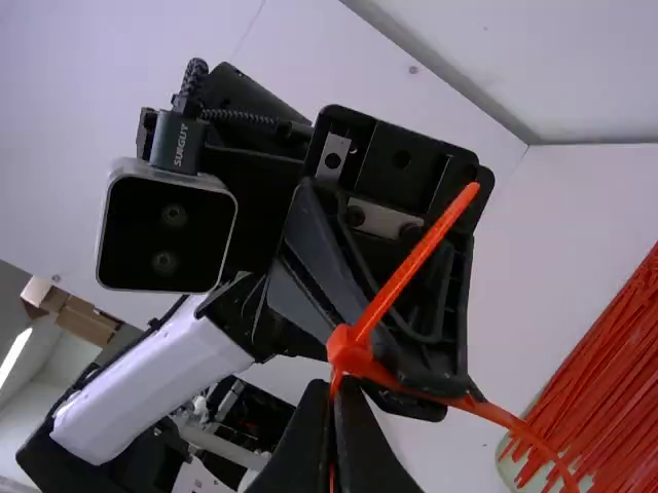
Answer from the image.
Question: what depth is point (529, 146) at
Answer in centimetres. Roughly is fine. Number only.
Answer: 86

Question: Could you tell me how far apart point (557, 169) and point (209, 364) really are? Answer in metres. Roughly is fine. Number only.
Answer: 0.72

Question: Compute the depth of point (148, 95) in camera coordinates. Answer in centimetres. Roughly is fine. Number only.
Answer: 74

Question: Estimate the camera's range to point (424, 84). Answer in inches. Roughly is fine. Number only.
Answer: 32

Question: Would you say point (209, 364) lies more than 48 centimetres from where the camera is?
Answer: No.

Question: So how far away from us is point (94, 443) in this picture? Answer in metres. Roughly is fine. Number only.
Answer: 0.31

